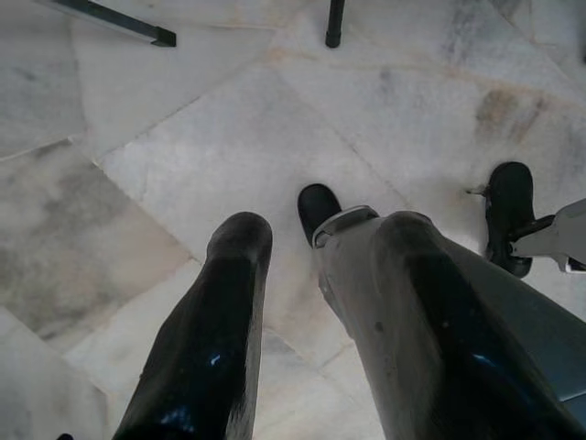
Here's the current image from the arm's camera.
(1) Estimate how far the spot at 55,92 lies from the spot at 65,191 in the physical scene. Answer in m.
Solution: 0.155
(2) how about the spot at 65,191, is it farther than 0.8 meters from the camera
Write 1 for yes and 0 for no.
Solution: 0
(3) I'd like the distance from the camera to the spot at 55,92. Answer in m.
Solution: 0.577
